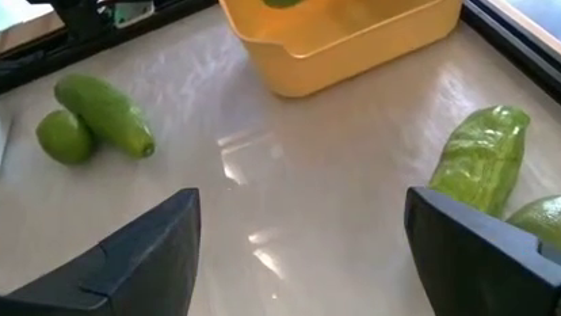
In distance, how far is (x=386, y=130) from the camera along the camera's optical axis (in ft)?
1.134

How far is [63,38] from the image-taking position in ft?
1.838

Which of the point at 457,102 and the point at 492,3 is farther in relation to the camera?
the point at 492,3

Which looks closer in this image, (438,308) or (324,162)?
(438,308)

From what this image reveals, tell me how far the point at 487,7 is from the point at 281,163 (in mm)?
224

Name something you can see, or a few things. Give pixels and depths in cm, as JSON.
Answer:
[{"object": "cucumber", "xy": [483, 163], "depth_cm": 25.9}]

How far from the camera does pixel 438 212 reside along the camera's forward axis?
0.091 meters

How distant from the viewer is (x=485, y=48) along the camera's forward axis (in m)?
0.370

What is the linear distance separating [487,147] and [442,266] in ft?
0.646

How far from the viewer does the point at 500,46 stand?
0.360 metres

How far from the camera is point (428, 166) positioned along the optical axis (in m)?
0.316

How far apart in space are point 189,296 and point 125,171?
0.322 metres

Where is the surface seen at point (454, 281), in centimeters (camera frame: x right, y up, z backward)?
(3.3, -2.3, -8.6)

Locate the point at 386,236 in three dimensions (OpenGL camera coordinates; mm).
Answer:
(69, -51, -293)

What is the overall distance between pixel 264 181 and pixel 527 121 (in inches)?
7.33

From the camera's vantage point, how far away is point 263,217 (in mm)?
326

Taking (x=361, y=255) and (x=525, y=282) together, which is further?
(x=361, y=255)

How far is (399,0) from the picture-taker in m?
0.433
